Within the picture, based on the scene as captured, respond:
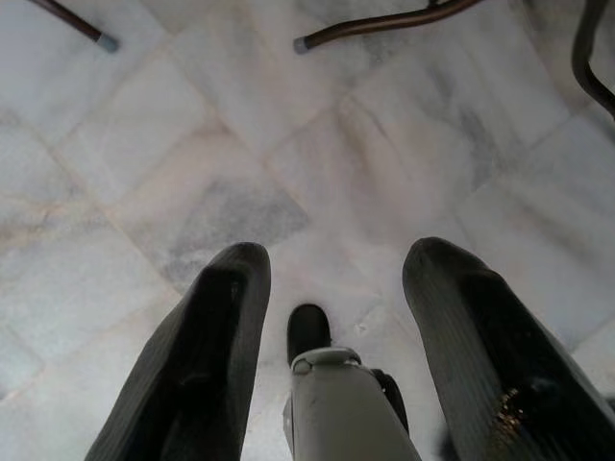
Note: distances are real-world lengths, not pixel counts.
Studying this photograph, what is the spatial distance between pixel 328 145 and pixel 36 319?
1.865 feet

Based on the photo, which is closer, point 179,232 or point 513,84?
point 179,232

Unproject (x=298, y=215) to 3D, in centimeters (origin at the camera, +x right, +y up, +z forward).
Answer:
(-2.2, 2.7, 67.8)

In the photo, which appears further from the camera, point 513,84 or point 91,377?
point 513,84

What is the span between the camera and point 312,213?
26.79 inches

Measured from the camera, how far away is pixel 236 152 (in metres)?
0.684

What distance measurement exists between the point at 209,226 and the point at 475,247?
0.465 metres

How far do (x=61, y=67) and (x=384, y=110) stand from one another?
57.8 cm

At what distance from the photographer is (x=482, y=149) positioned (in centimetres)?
71.7

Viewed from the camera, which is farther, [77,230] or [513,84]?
[513,84]

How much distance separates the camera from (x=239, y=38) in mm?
708

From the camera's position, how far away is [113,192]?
668mm

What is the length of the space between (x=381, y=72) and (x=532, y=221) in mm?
386

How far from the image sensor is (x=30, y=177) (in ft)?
2.180

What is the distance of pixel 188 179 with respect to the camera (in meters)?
0.675

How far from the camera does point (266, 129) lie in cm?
69.2

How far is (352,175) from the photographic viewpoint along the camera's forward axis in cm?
69.2

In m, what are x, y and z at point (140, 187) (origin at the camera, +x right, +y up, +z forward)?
(-0.292, 0.074, 0.670)

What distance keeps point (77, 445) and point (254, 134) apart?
1.918 ft

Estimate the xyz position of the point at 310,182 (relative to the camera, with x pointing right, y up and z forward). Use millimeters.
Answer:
(0, 84, 686)

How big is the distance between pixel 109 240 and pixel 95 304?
4.28 inches
